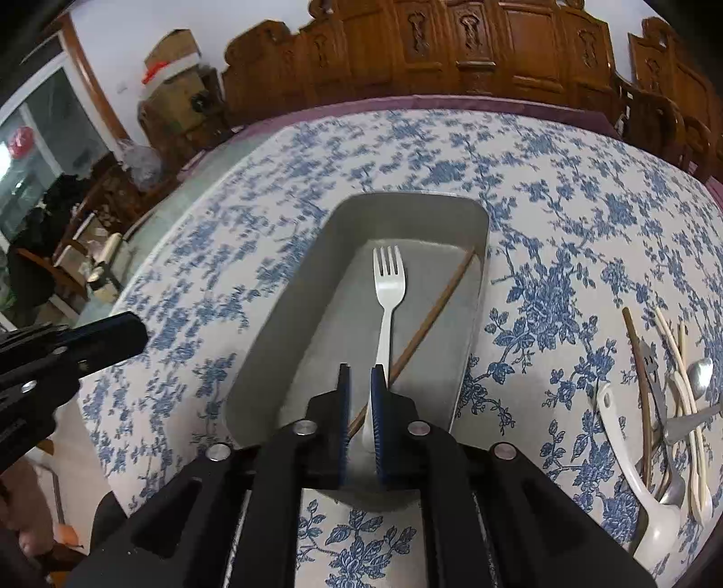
Q1. Can you tell how far the spot at pixel (569,288) is from the camera?
A1. around 179 mm

Q2. How far does the spot at pixel (374,537) lie from the point of view of this shot?
A2. around 124 mm

Q3. Check if the spot at pixel (356,128) is closer to camera than the spot at pixel (537,276).
A3. nope

Q4. Range to the spot at pixel (453,87)?
A4. around 819 mm

Q5. Which sits closer to the camera, the spot at pixel (595,366) or the spot at pixel (154,342), in this frame?
A5. the spot at pixel (595,366)

Q6. Could you work out the distance between the spot at pixel (374,537) and the spot at pixel (154,342)?
A6. around 320 mm

Q7. I'm wondering how far the spot at pixel (537,276) is from the spot at pixel (595,366).
A7. around 88 mm

